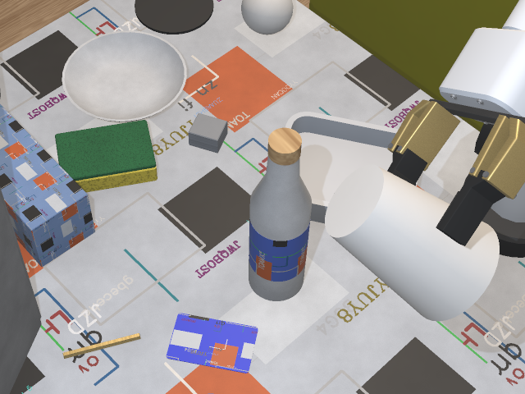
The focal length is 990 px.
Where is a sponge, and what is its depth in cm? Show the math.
Position in the image: (107, 155)
Opposite edges: (59, 164), (153, 150)
Span in the image = sqrt((153 - 59)^2 + (164 - 150)^2) = 95 px
True span ≈ 10.6 cm
Distance from the camera = focal length * true span / span in the image = 990 * 10.6 / 95 = 110.5 cm
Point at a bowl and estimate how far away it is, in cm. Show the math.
Position in the image: (124, 75)
Opposite edges: (62, 76), (186, 76)
Span in the image = 186 - 62 = 124 px
True span ≈ 15.0 cm
Distance from the camera = focal length * true span / span in the image = 990 * 15.0 / 124 = 119.8 cm
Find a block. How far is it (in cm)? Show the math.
Position in the image: (207, 133)
Opposite edges: (191, 128), (225, 137)
Span in the image = sqrt((225 - 191)^2 + (137 - 128)^2) = 35 px
True span ≈ 4.1 cm
Distance from the camera = focal length * true span / span in the image = 990 * 4.1 / 35 = 116.0 cm
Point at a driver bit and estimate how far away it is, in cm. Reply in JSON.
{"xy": [101, 345], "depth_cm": 100.4}
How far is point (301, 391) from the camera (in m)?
0.985
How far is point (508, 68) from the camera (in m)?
0.689
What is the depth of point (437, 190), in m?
1.139
